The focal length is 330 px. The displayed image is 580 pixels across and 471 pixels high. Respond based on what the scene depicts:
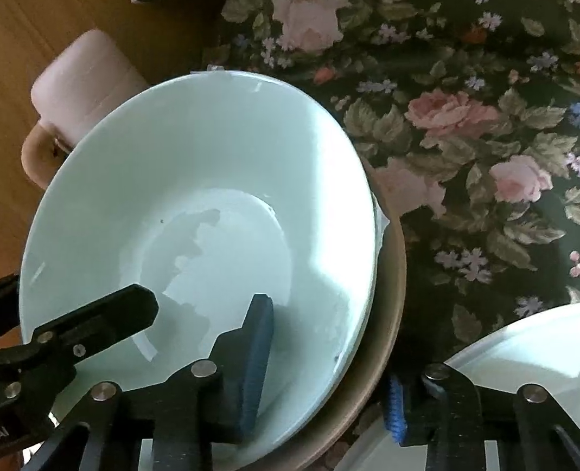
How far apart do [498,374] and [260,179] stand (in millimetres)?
120

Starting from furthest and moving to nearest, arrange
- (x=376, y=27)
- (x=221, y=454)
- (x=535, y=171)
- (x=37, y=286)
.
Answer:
(x=376, y=27) → (x=535, y=171) → (x=37, y=286) → (x=221, y=454)

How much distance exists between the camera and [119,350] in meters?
0.135

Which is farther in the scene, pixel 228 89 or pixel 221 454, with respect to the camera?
pixel 228 89

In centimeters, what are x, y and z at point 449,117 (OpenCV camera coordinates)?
(10.0, -7.5, 18.6)

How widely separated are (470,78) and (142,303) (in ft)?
0.807

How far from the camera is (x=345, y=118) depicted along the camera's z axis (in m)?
0.216

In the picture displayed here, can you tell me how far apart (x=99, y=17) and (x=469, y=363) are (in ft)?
1.144

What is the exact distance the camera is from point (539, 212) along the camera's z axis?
135 millimetres

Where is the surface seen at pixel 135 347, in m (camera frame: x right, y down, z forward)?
(-0.074, 0.053, 0.141)

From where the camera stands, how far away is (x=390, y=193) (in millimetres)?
175

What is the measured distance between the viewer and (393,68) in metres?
0.224

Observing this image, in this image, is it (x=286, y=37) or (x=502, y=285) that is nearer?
(x=502, y=285)

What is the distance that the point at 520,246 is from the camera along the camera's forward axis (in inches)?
5.24

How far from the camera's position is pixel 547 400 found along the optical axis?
0.191 feet

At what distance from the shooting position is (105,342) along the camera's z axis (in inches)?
4.31

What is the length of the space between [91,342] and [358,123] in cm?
19.6

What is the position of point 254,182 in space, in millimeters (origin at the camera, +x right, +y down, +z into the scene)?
(-16, -23, 147)

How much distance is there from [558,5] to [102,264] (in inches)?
12.22

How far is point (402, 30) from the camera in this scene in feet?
0.612

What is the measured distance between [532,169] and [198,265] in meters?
0.183

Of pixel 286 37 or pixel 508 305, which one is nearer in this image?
pixel 508 305

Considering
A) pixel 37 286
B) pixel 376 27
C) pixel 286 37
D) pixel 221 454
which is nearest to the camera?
pixel 221 454
